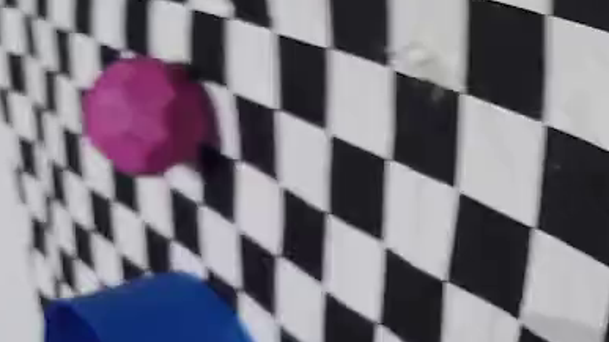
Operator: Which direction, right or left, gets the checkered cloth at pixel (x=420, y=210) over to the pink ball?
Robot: left
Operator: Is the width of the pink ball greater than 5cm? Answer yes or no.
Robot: No
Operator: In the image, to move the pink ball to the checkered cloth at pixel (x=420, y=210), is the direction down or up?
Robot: down
